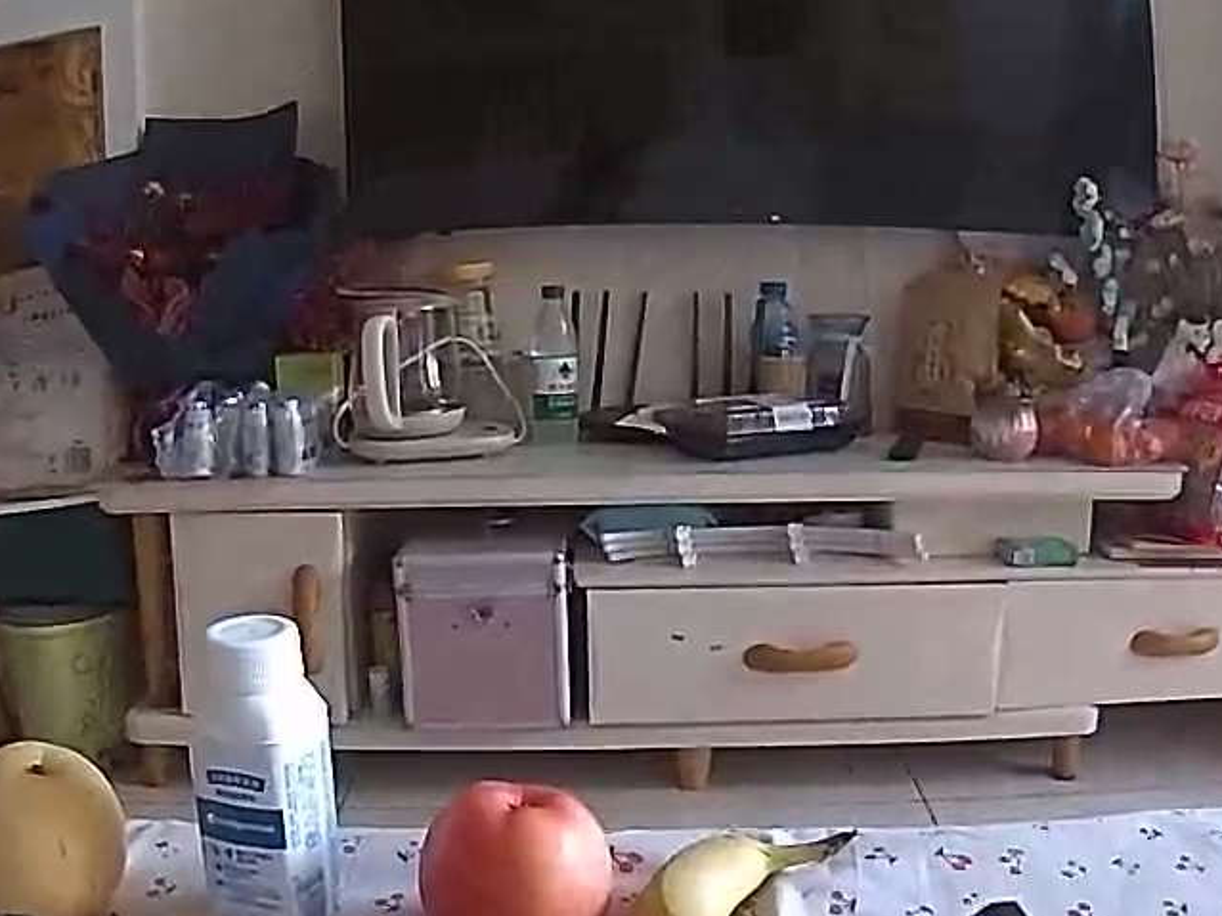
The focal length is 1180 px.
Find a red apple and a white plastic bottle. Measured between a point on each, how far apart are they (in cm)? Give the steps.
Red apple: pixel (515, 876), depth ≈ 44.4 cm
White plastic bottle: pixel (261, 786), depth ≈ 45.5 cm
Difference across the image ≈ 10.6 cm
Depth difference = 45.5 - 44.4 = 1.1 cm
Total distance = √(difference across the image² + depth difference²) = √(10.6² + 1.1²) = 10.7 cm
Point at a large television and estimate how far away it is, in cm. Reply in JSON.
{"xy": [744, 12], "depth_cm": 151.6}
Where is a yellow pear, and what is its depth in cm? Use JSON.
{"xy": [41, 834], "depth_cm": 47.3}
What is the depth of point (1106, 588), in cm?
144.6
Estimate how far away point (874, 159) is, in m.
1.571
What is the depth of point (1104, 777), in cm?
150.8
